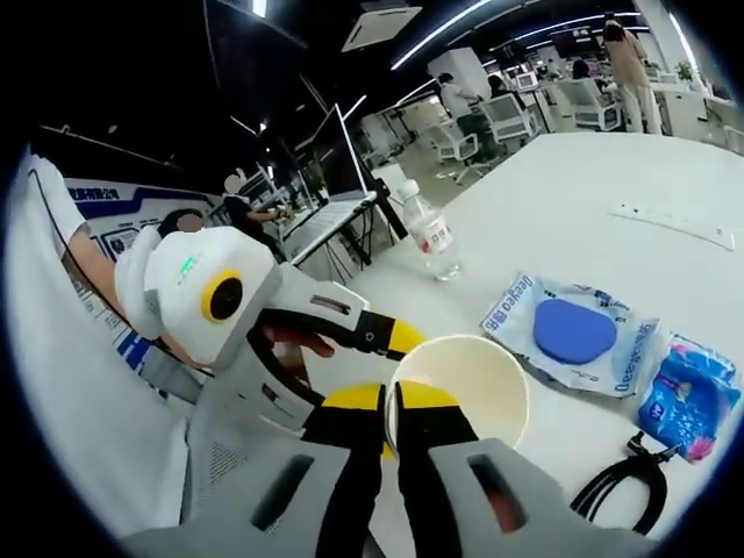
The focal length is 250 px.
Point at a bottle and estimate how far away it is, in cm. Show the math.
Position in the image: (427, 227)
Endpoints: (413, 238), (444, 220)
Size in the image = √((444 - 413)² + (238 - 220)²) = 36 px
Physical size ≈ 5.6 cm
Depth = focal length × physical size / size in the image = 250 × 5.6 / 36 = 38.9 cm
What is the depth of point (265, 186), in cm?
428.4
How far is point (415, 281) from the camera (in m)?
0.459
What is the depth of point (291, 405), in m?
0.115
